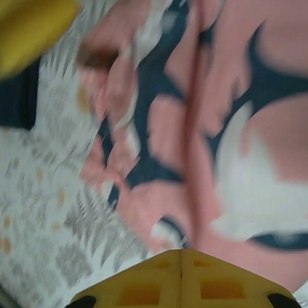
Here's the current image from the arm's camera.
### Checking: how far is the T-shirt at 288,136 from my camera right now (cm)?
Close to 13.5cm.

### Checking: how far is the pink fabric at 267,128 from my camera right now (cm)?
Close to 14.4cm.

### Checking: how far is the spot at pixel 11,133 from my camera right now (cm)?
Close to 45.2cm.

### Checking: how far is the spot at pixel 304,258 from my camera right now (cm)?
Close to 14.5cm.

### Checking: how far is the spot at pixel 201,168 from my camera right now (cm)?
Close to 18.3cm.

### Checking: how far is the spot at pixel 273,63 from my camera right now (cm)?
Close to 14.1cm.

